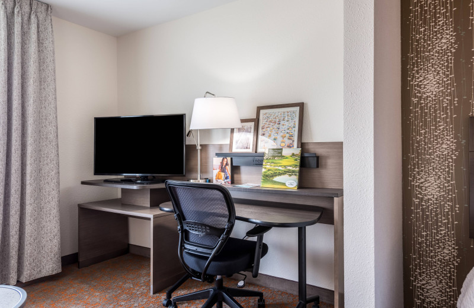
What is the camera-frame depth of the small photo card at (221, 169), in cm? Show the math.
Opposite edges: (222, 157), (222, 184)
True size parallel to the image plane ≈ 22.7 cm
Apparent size = 184 - 157 = 27 px
Focal length ≈ 320 px
Distance = focal length × true size / apparent size = 320 × 22.7 / 27 = 269.0 cm
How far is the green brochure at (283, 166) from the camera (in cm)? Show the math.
Opposite edges: (280, 148), (280, 188)
True size parallel to the image plane ≈ 29.3 cm
Apparent size = 188 - 148 = 40 px
Distance = focal length × true size / apparent size = 320 × 29.3 / 40 = 234.4 cm
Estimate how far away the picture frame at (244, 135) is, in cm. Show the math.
Opposite edges: (242, 119), (242, 152)
True size parallel to the image plane ≈ 27.8 cm
Apparent size = 152 - 119 = 33 px
Distance = focal length × true size / apparent size = 320 × 27.8 / 33 = 269.6 cm
